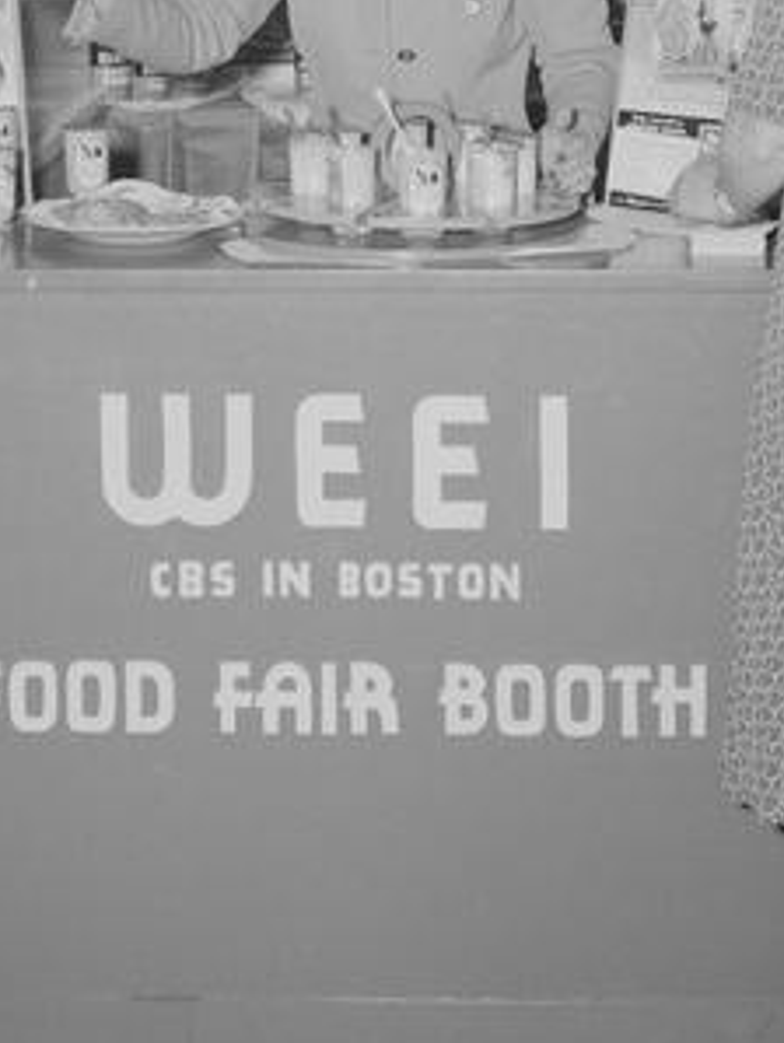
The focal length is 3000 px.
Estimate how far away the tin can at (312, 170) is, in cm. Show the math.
Edges: (309, 126), (310, 214)
Actual size ≈ 11.0 cm
Apparent size = √((310 - 309)² + (214 - 126)²) = 88 px
Distance = focal length × actual size / apparent size = 3000 × 11.0 / 88 = 375.0 cm
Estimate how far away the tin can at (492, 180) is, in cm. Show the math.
Edges: (489, 131), (489, 229)
Actual size ≈ 11.9 cm
Apparent size = 229 - 131 = 98 px
Distance = focal length × actual size / apparent size = 3000 × 11.9 / 98 = 364.3 cm
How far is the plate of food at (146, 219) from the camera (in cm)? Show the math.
Edges: (22, 219), (243, 219)
Actual size ≈ 27.3 cm
Apparent size = 243 - 22 = 221 px
Distance = focal length × actual size / apparent size = 3000 × 27.3 / 221 = 370.6 cm
